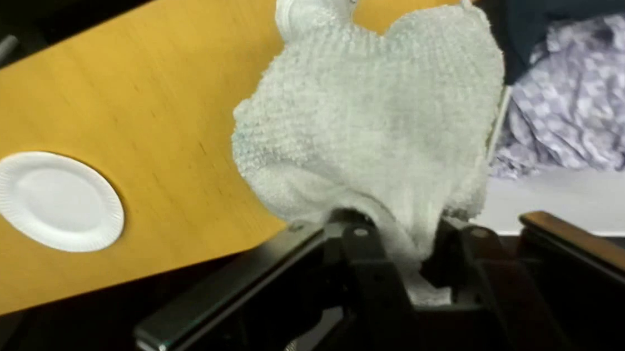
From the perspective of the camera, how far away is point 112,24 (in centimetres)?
53.5

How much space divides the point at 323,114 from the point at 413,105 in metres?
0.032

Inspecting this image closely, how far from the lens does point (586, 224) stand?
0.547 meters

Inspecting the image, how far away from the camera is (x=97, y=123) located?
0.625 metres

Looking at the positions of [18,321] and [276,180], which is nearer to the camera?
[276,180]

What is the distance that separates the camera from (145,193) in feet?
2.323

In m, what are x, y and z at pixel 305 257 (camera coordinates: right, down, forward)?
(-0.002, 0.023, 0.114)

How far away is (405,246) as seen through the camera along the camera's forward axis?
0.464 feet

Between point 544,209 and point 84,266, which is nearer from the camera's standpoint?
point 544,209

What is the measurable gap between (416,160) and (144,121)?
56.3 centimetres

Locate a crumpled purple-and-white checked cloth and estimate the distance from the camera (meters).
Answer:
[596,95], 0.441 meters

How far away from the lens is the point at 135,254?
801 mm

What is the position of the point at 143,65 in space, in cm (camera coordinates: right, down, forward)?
(-23.5, -15.3, 56.7)

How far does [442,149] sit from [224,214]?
2.058ft

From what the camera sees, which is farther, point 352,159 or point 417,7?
point 417,7

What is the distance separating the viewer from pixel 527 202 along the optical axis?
0.587 metres

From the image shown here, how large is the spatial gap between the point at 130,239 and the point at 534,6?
2.408 feet

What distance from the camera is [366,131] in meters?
0.144
